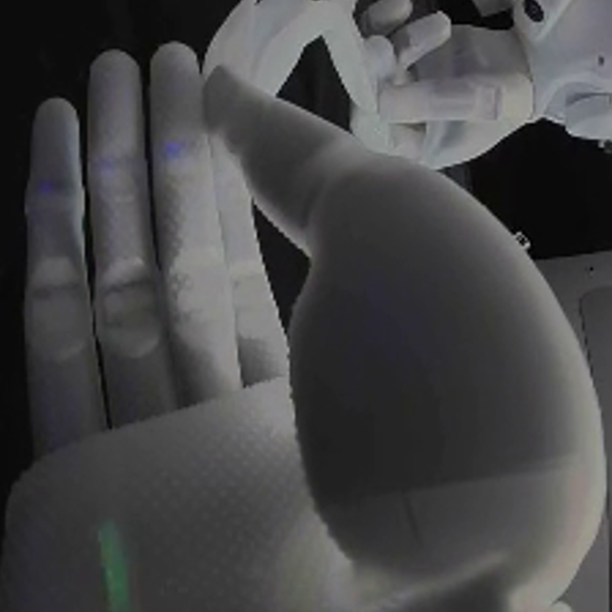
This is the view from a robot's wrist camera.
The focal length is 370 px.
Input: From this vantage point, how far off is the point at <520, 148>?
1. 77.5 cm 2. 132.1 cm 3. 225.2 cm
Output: 3
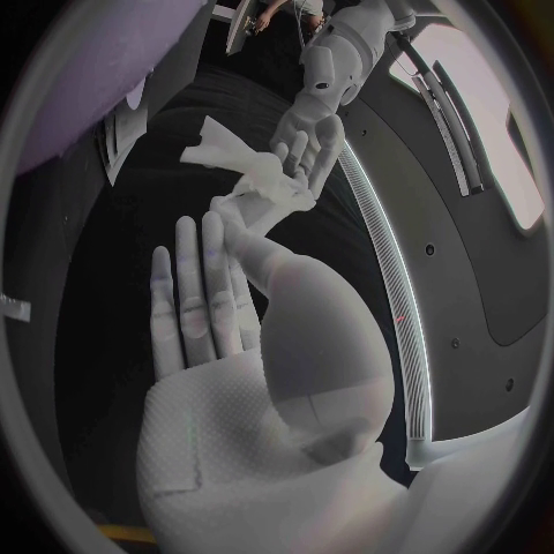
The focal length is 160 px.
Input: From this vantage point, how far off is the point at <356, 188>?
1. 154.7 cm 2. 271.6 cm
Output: 1
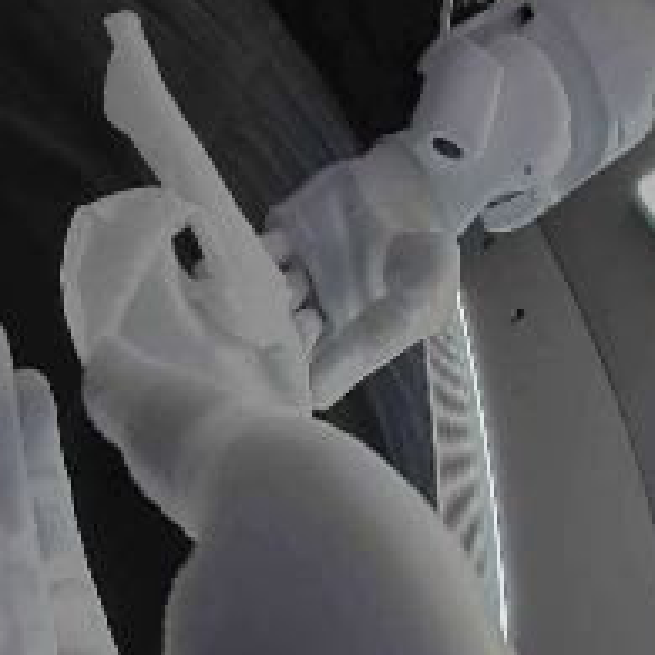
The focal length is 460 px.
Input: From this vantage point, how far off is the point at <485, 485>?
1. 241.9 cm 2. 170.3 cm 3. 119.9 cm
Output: 2
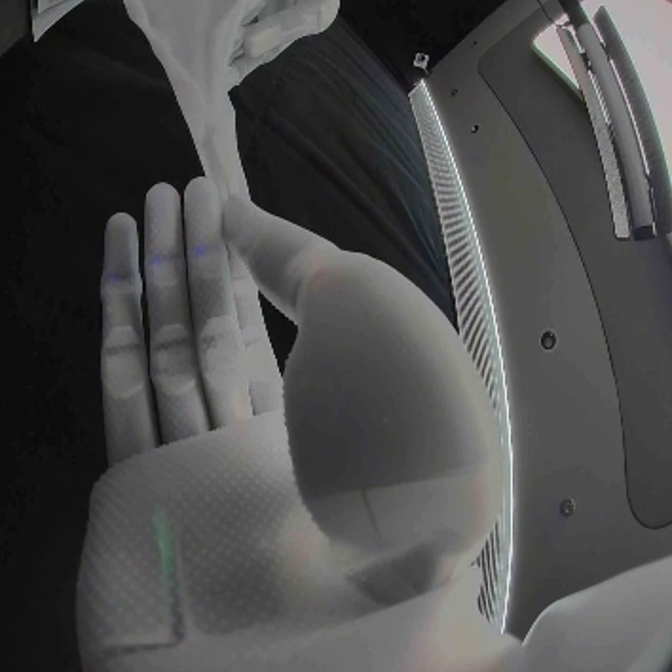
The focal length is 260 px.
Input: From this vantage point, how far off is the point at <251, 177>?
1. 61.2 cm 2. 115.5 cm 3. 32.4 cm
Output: 1
